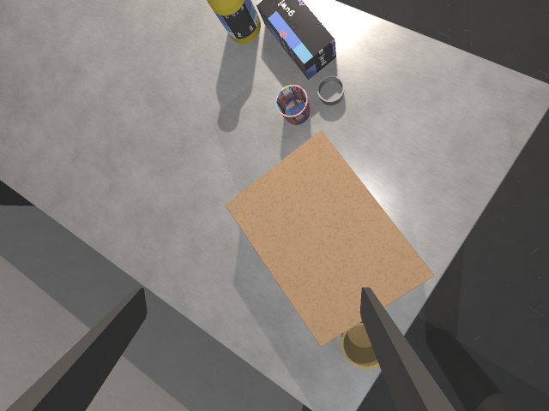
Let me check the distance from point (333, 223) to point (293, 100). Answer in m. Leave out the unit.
0.22
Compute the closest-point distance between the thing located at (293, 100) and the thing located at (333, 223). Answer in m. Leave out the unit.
0.04
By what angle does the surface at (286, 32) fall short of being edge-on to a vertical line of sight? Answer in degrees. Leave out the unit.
90
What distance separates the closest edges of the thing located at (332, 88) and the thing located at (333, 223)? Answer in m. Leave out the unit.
0.06
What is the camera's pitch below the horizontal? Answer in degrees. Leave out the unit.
76
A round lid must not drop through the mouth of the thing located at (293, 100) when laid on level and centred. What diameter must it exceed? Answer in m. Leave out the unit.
0.04
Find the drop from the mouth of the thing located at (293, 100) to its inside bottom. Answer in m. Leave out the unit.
0.05
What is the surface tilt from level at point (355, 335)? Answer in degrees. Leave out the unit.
0
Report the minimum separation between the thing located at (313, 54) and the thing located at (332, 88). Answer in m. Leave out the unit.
0.02
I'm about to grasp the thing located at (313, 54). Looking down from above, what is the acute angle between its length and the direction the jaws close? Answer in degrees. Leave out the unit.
55
